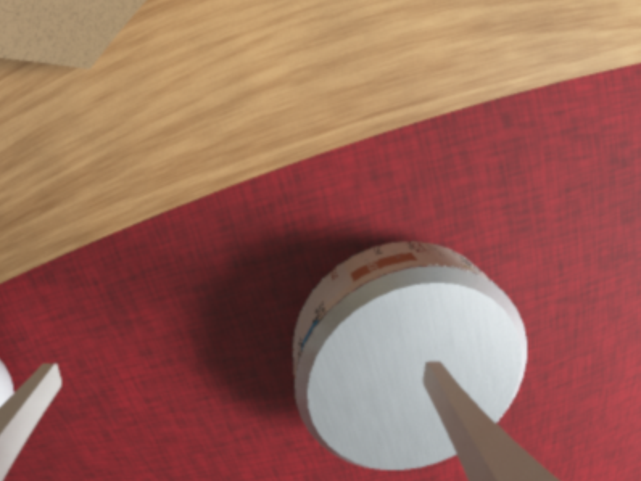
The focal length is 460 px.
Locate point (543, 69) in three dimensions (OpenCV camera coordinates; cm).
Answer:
(8.5, -6.5, 15.3)

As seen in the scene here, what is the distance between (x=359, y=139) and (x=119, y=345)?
124 millimetres

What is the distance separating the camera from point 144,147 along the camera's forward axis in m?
0.150

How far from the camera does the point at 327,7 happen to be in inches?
5.60

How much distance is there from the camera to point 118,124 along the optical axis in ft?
0.482

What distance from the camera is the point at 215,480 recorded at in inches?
7.77

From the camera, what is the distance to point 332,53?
0.482ft

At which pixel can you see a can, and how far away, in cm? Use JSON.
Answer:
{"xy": [388, 348], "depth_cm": 14.3}

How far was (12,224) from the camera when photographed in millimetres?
152

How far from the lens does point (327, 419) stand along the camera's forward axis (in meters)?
0.149

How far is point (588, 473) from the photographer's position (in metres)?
0.221

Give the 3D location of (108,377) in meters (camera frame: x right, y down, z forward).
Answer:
(-0.091, 0.058, 0.177)
